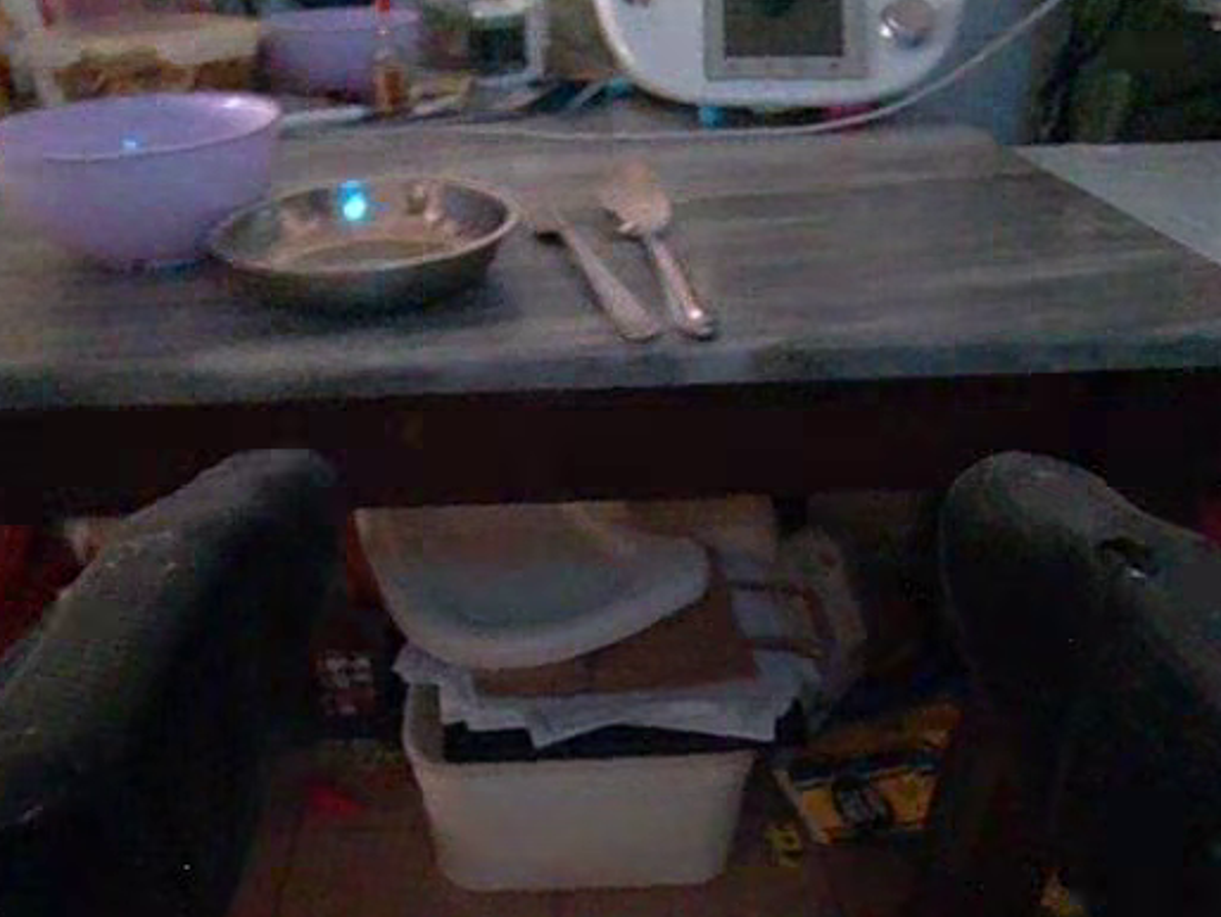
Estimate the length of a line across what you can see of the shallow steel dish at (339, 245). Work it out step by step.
Real size ≈ 13.1 cm
Edge pixels: (212, 252), (502, 238)
Size in pixels = √((502 − 212)² + (252 − 238)²) = 290 px
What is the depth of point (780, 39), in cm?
72.4
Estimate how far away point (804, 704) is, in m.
0.885
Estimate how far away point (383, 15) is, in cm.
86.1
